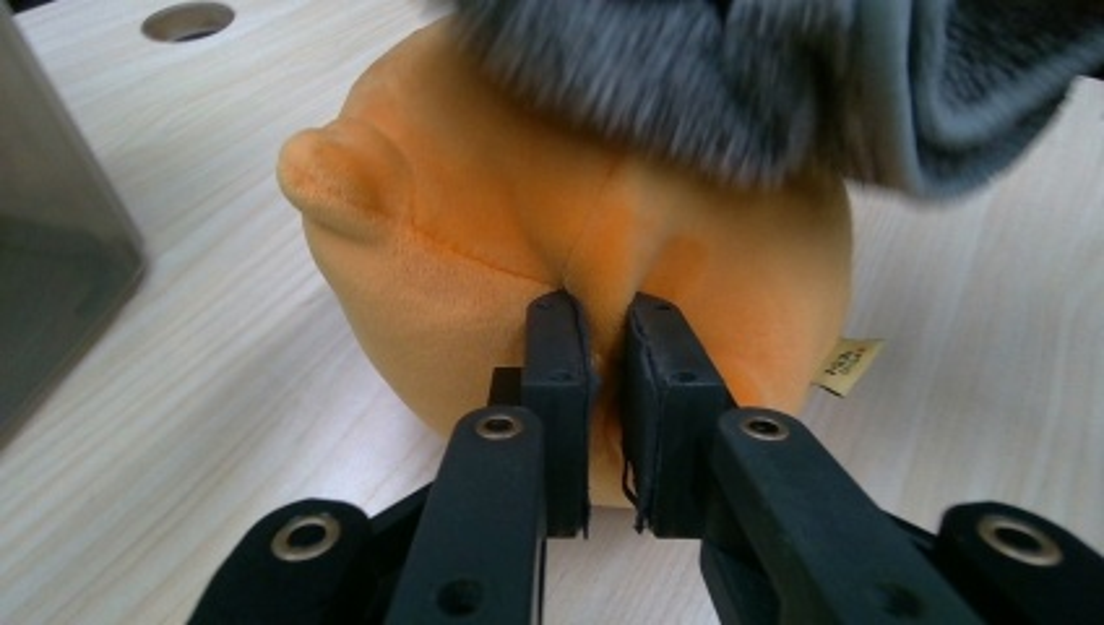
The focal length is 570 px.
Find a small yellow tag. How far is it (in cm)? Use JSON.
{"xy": [850, 360], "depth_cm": 19.0}
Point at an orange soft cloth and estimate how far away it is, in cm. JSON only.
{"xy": [477, 209], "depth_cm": 12.1}
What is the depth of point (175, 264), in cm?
20.8
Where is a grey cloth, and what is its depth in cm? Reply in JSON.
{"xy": [902, 92], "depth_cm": 8.8}
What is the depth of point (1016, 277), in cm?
21.6
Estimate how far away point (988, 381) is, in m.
0.187
